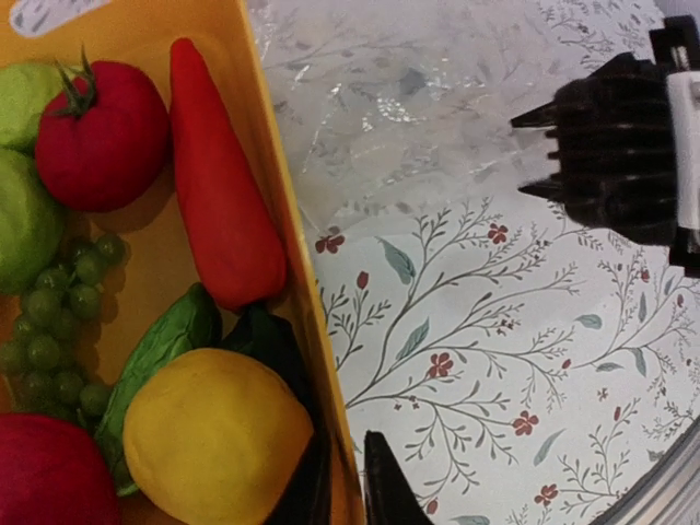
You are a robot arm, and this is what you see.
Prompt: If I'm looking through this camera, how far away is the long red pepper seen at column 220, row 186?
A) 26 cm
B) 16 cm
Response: B

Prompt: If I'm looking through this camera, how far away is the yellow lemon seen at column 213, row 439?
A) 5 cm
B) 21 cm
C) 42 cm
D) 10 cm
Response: D

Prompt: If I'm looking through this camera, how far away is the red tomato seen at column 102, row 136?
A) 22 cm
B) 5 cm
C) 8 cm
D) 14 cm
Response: D

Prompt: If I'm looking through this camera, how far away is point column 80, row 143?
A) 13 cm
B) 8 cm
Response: A

